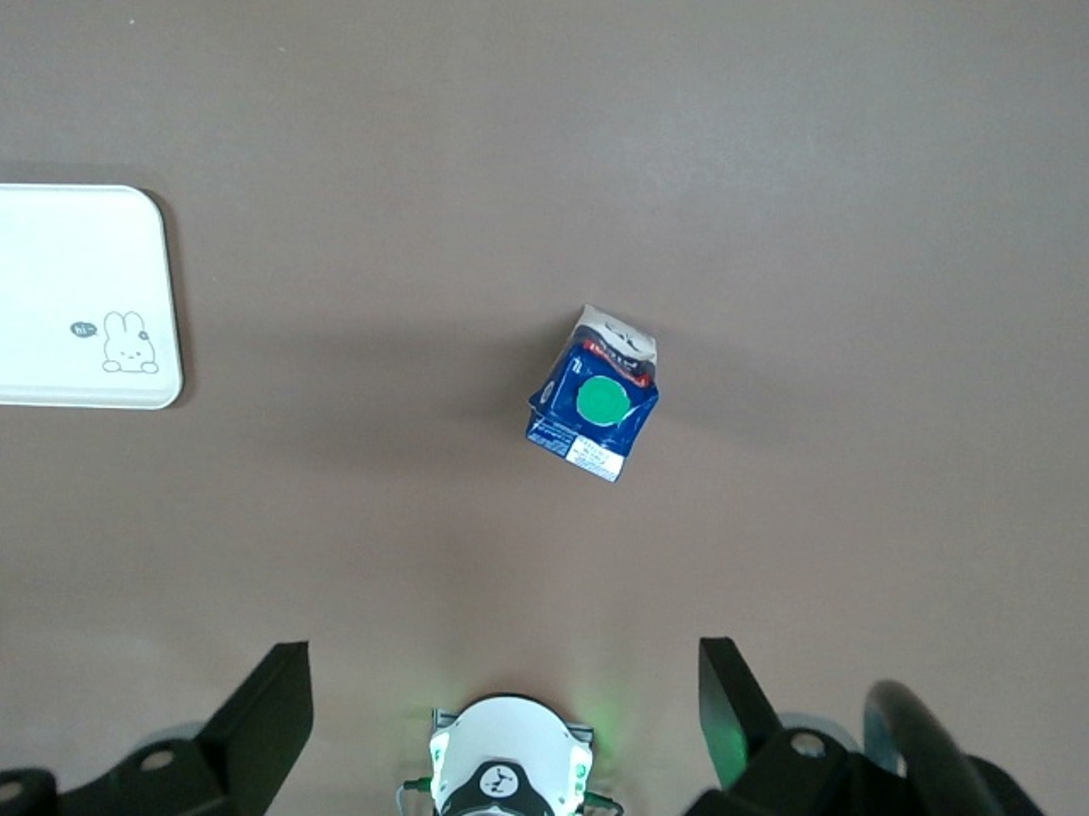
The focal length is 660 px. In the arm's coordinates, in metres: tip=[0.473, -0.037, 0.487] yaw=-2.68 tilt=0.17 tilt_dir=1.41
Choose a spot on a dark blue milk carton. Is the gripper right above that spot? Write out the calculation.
Dark blue milk carton: at (596, 400)
Where the gripper would land: (570, 389)
Offset right in the image ≈ 0.018 m
Offset up in the image ≈ -0.007 m
Image right, in the arm's axes = (cos(yaw), sin(yaw)) = (cos(-2.68), sin(-2.68)) = (-0.895, -0.445)
Image up, in the arm's axes = (-sin(yaw), cos(yaw)) = (0.445, -0.895)
Move = offset right * image right + offset up * image up = 0.018 * (-0.895, -0.445) + (-0.007) * (0.445, -0.895) = (-0.019, -0.002) m
Target = tip + move = (0.473, -0.037) + (-0.019, -0.002) = (0.454, -0.039) m
Length of the move = sqrt((-0.019)^2 + (-0.002)^2) = 0.019 m
Lined up (within 0.02 m)? 0.019 < 0.02, so yes
